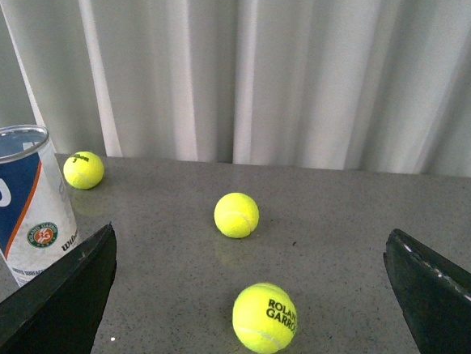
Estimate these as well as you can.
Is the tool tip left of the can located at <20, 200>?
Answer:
No.
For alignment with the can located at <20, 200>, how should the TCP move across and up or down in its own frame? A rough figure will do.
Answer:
Left by 19 centimetres, down by 10 centimetres.
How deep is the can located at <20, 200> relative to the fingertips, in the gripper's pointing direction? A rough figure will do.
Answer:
16 centimetres.
